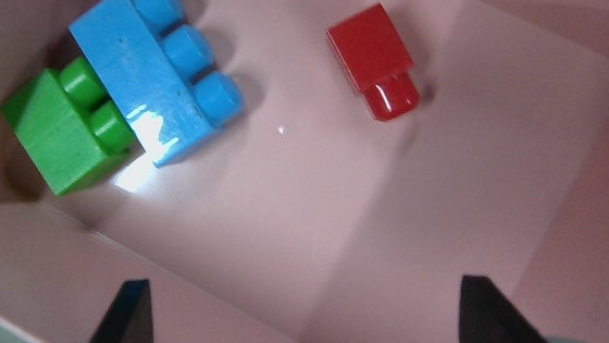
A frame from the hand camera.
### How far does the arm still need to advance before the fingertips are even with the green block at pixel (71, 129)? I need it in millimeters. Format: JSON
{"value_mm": 125}

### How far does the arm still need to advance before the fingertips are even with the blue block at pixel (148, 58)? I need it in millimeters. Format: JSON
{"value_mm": 124}

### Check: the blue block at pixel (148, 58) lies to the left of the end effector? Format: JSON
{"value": true}

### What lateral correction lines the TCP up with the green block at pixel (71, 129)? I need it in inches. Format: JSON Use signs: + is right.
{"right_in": -4.7}

